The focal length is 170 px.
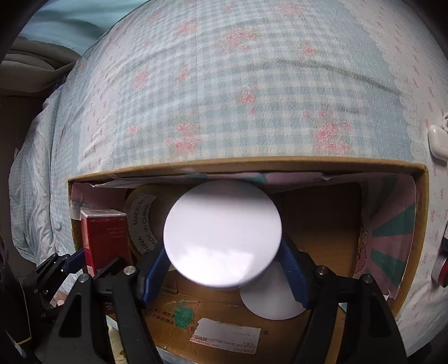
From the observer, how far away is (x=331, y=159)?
60mm

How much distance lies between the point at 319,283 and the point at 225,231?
0.060 m

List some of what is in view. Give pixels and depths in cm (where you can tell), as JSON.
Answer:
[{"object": "round green-labelled jar", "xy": [222, 234], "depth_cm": 9.7}, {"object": "small rounded white case", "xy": [438, 141]}]

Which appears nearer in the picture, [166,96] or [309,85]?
[309,85]

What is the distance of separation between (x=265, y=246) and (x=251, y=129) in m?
0.119

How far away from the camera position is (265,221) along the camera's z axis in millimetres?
101

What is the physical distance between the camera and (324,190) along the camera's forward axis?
141 mm

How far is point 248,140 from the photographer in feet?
0.554

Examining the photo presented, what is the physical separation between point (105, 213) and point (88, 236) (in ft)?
0.101

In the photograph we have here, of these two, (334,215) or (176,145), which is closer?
(334,215)

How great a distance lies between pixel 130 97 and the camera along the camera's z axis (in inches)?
8.76

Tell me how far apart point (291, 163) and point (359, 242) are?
13.4 centimetres

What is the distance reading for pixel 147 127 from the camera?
0.688 feet

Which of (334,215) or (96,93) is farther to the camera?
(96,93)

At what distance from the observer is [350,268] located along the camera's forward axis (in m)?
0.133

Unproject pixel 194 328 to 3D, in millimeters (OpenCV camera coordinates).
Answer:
(-31, 142, 135)

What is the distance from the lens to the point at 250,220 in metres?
0.101

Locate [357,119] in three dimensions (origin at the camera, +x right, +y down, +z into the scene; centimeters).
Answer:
(13.8, -7.5, 12.7)
